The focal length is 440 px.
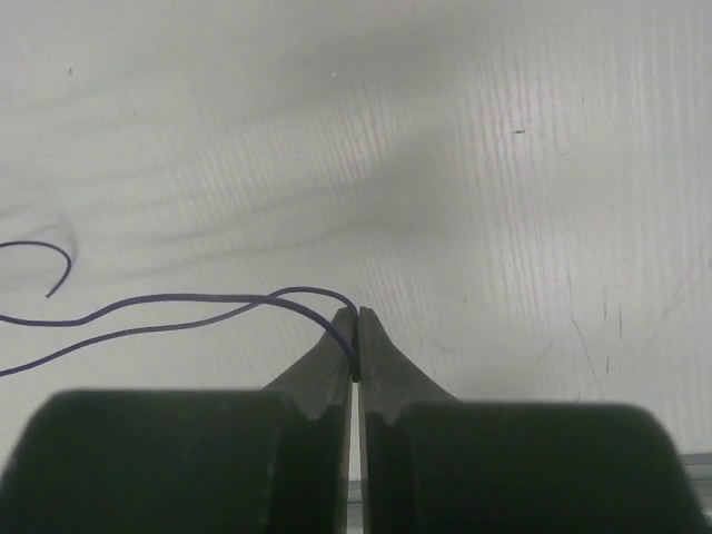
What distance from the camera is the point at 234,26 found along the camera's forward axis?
0.20 meters

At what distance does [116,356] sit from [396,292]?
7.19 inches

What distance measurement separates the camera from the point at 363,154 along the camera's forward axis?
204 millimetres

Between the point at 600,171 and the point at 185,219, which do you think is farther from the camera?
the point at 185,219

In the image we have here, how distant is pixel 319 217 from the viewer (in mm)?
217

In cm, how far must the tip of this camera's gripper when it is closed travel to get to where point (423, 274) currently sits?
7.7

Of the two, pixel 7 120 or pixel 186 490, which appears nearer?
pixel 186 490

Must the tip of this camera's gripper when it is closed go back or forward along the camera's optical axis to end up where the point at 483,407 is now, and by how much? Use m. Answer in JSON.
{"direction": "back", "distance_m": 0.117}

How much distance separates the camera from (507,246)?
0.21 metres

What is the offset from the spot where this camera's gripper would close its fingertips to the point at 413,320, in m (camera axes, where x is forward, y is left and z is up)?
(0.077, -0.029, -0.011)

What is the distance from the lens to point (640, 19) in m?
0.18

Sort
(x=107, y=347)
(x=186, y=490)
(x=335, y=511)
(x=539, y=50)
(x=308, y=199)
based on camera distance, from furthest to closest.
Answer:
(x=107, y=347) > (x=308, y=199) > (x=539, y=50) > (x=335, y=511) > (x=186, y=490)

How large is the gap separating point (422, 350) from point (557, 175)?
10.9cm

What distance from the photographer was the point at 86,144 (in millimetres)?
230

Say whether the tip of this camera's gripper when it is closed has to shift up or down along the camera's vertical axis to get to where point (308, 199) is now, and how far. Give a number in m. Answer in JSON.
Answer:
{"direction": "up", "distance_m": 0.050}

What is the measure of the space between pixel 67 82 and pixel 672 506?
0.28 meters

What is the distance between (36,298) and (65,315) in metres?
0.02

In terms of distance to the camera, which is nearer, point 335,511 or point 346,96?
point 335,511

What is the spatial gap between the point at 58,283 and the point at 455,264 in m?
0.23

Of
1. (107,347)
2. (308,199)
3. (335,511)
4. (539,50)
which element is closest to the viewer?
(335,511)

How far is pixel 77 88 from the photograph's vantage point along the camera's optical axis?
221 millimetres

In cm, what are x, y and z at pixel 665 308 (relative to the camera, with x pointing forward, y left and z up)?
(20.6, -14.6, -2.1)

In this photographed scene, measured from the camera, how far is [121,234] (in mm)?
242

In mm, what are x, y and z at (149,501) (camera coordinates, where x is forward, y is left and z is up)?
(29, 14, -16)

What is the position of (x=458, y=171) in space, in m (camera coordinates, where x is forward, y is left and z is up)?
(0.200, -0.046, 0.043)

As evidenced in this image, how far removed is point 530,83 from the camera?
18.6 centimetres

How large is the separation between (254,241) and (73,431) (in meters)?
0.20
